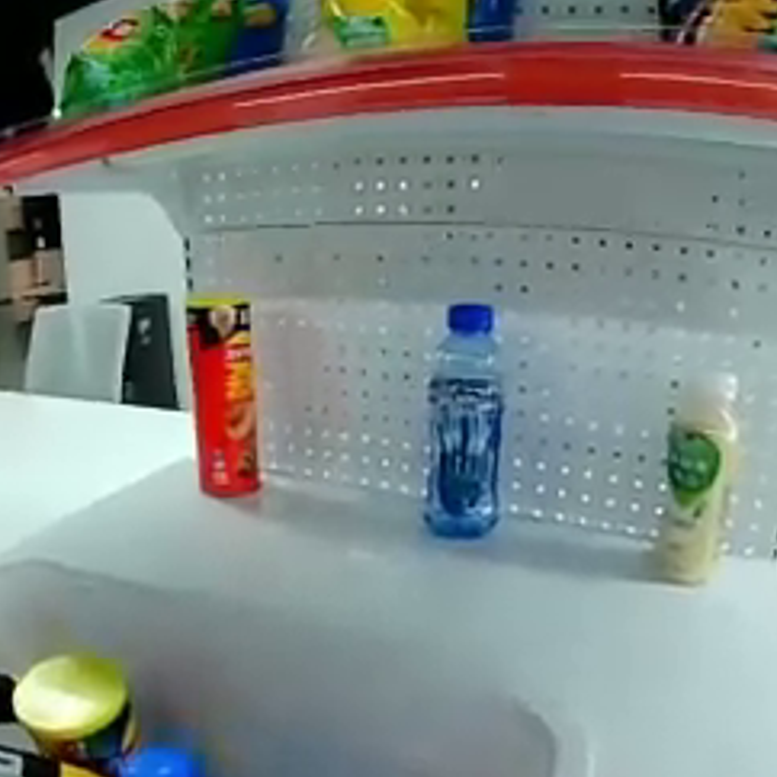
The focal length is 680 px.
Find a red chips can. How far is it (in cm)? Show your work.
Position in the image: (223, 396)
Opposite edges: (216, 298), (233, 496)
Size in the image = sqrt((233 - 216)^2 + (496 - 298)^2) = 199 px
Physical size: about 20.8 cm
Depth = focal length * physical size / size in the image = 680 * 20.8 / 199 = 71.1 cm
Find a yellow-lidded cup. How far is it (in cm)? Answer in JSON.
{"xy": [72, 698], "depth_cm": 35.0}
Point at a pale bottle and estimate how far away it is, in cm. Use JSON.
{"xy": [695, 480], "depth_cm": 47.9}
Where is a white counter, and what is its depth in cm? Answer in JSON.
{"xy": [560, 624], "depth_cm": 47.7}
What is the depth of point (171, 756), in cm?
31.1
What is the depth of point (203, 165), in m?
0.713
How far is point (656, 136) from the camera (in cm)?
47.5
